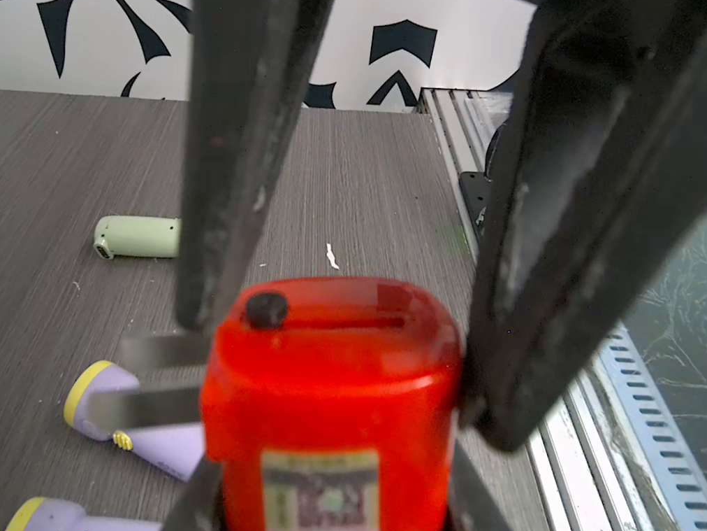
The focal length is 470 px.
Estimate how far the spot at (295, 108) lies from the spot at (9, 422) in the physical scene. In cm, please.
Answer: 40.7 centimetres
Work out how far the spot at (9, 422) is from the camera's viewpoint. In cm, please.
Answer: 35.9 centimetres
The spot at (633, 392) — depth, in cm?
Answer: 44.1 centimetres
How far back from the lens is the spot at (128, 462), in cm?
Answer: 35.2 centimetres
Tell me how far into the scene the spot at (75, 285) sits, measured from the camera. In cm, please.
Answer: 44.3 centimetres
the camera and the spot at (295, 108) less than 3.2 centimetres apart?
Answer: no
